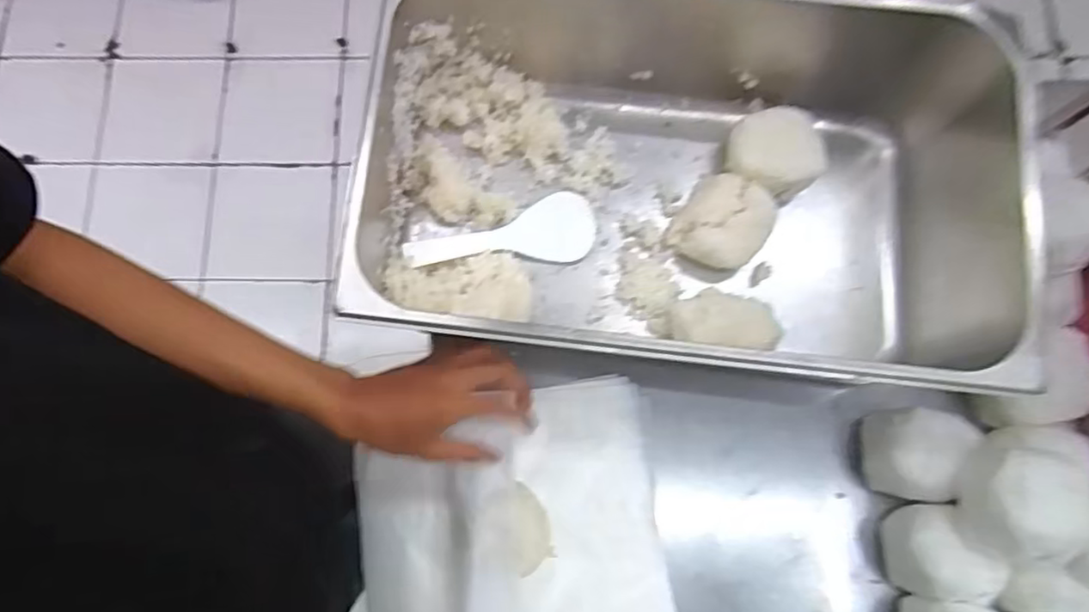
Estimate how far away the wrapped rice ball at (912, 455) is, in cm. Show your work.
Endpoints: (857, 437), (983, 437)
Physical span ≈ 10.8 cm
Apparent span = 983 - 857 = 126 px
Focal length ≈ 650 px
Distance from the camera = focal length * physical span / apparent span = 650 * 10.8 / 126 = 55.7 cm
